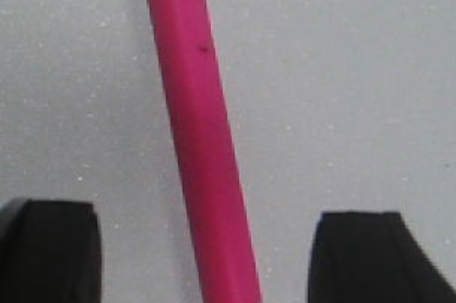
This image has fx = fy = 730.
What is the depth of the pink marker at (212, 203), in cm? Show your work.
Real size ≈ 1.5 cm
Endpoints: (187, 209), (243, 198)
Apparent size = √((243 − 187)² + (209 − 198)²) = 57 px
Depth = focal length × real size ÷ apparent size = 730 × 1.5 ÷ 57 = 19.2 cm
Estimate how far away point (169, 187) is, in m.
0.198
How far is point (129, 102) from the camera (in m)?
0.200
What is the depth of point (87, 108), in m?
0.199
